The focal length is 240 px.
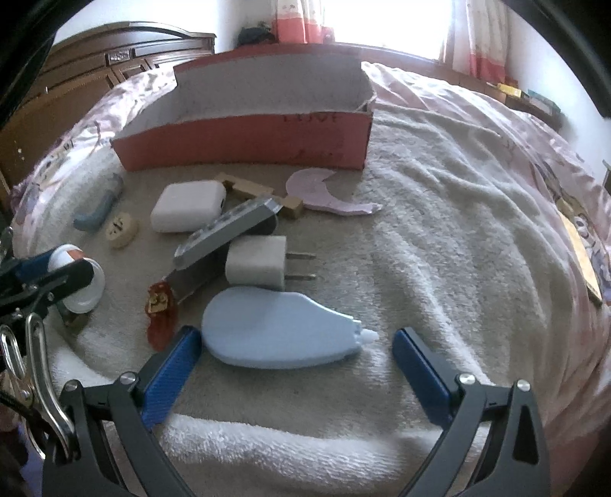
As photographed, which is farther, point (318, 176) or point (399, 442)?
point (318, 176)

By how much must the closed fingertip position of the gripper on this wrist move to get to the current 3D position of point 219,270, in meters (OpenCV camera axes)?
(-0.045, -0.031, 0.000)

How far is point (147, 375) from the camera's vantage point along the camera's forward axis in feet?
0.219

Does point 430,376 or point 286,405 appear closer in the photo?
point 430,376

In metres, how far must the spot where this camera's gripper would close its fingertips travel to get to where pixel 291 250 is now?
0.045

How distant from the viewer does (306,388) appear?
0.098 meters

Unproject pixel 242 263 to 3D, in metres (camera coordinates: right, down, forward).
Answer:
(-0.025, 0.001, 0.109)

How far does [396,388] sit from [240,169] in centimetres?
19.5

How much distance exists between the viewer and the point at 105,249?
0.153m

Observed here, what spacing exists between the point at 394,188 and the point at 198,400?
0.631ft

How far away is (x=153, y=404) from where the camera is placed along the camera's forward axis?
6.1cm

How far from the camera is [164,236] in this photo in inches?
6.05

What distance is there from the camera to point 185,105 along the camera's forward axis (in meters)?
0.286

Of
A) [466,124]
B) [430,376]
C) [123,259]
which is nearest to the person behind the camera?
[430,376]

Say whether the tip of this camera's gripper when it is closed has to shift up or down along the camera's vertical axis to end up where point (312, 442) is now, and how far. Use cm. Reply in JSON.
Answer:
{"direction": "down", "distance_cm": 3.7}

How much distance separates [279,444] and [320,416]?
0.087ft

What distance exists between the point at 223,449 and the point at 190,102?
1.364 ft

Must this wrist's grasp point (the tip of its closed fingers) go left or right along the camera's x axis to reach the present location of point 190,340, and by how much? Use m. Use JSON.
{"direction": "left", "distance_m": 0.050}

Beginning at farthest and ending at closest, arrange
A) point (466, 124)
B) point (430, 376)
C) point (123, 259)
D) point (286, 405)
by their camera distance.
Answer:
point (466, 124), point (123, 259), point (286, 405), point (430, 376)

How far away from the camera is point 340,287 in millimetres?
125

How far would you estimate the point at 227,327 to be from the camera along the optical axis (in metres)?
0.103

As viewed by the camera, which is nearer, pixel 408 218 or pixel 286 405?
pixel 286 405

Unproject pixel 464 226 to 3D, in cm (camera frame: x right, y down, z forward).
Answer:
(12.8, -2.6, 14.3)

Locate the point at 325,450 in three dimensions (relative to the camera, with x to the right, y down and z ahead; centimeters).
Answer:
(1.2, 7.4, 6.9)

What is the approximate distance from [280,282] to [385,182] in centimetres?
12.2

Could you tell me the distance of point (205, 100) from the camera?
28.1 cm

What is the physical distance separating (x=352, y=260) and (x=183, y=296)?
9.9 centimetres
